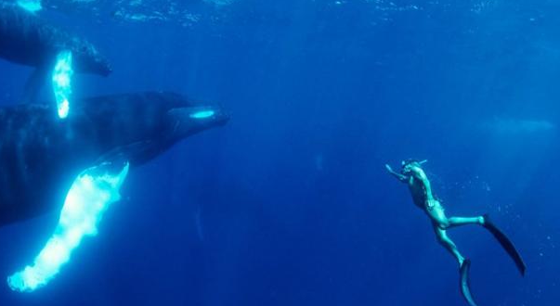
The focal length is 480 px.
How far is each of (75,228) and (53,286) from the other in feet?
59.0

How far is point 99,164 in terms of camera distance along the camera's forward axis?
8.64m

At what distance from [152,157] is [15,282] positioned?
357cm

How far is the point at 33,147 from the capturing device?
25.5 feet

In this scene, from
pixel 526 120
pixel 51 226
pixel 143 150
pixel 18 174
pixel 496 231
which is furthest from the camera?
pixel 526 120

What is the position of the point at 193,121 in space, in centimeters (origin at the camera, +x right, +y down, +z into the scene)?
(-192, -69, 1056)

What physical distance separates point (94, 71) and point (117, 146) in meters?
3.53

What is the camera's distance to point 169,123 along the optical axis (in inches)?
398

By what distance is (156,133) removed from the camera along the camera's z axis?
995 cm

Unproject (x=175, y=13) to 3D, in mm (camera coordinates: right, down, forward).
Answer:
(-7624, -10140, 34586)

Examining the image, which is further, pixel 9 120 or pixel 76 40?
pixel 76 40

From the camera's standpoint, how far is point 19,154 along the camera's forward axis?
7.59 m

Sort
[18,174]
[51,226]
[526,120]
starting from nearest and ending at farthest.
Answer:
[18,174] < [51,226] < [526,120]

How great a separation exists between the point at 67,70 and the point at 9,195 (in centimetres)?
297

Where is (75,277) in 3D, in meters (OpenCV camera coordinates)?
(-9.98, 6.10, 23.25)

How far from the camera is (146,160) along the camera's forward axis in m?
10.0

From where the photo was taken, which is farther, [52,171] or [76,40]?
[76,40]

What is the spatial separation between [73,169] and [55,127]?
0.79 meters

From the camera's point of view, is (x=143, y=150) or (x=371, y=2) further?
(x=371, y=2)

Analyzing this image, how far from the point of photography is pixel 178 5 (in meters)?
31.6

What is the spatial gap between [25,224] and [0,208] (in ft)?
69.7

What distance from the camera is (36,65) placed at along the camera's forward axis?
35.0ft

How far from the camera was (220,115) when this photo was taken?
1090 cm
